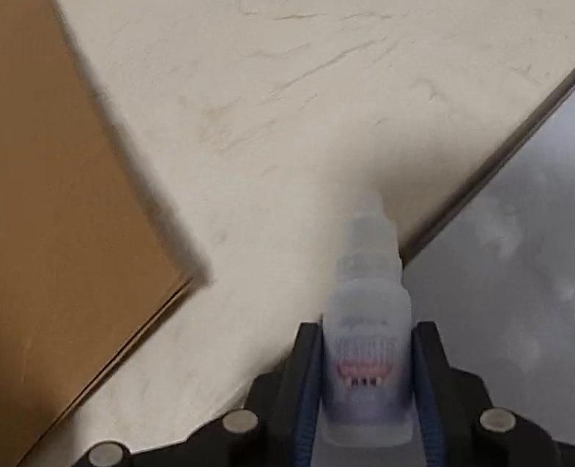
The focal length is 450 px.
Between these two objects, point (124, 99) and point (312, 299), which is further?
point (124, 99)

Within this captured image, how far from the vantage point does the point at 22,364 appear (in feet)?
0.585

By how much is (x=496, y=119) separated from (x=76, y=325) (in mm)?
191

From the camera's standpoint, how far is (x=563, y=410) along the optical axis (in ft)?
0.373

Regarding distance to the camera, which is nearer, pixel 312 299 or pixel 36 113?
pixel 312 299

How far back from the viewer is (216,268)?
169mm

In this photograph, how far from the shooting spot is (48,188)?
0.701 feet

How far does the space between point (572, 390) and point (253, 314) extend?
0.111 metres

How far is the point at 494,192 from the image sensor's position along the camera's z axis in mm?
147

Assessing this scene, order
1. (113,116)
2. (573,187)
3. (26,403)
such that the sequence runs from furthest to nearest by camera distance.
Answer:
1. (113,116)
2. (26,403)
3. (573,187)

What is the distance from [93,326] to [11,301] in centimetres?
6.5

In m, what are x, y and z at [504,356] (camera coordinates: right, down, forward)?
(0.067, 0.040, 0.127)

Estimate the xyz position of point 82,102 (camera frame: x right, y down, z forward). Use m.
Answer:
(-0.121, -0.073, 0.233)

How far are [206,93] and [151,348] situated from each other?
0.119 m

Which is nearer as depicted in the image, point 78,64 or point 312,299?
point 312,299

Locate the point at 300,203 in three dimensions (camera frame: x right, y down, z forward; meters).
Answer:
(0.005, -0.011, 0.169)

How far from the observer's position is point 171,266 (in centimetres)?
16.7

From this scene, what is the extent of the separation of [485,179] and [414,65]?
62mm

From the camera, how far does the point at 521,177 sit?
14.6 cm

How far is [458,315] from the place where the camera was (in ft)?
0.447

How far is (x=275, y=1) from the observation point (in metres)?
0.224

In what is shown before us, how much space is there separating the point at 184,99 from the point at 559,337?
0.631 ft

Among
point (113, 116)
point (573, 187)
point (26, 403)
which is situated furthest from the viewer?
point (113, 116)
